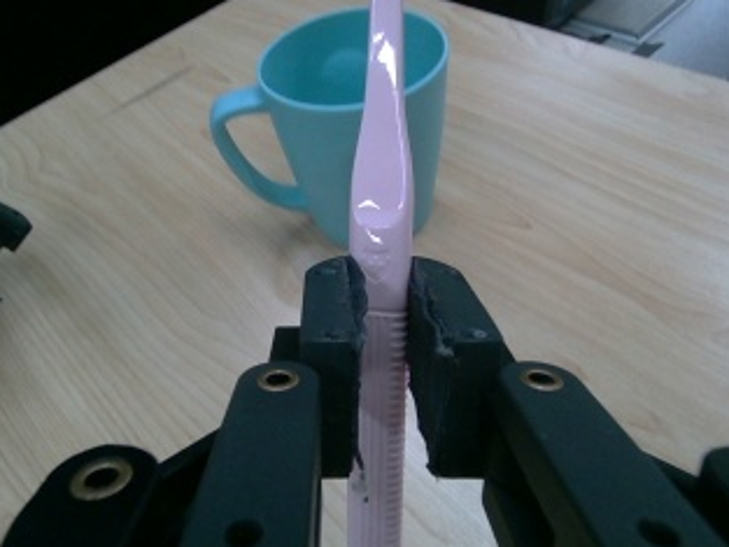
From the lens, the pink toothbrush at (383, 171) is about 9.4 cm away.
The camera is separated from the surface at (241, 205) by 32.1 cm.
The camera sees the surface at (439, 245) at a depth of 28.5 cm.
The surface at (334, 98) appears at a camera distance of 28.2 cm.
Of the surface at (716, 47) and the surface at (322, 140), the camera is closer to the surface at (322, 140).
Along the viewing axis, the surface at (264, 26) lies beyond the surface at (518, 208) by 16.8 cm.
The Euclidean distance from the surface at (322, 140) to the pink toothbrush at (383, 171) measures 13.6 cm.
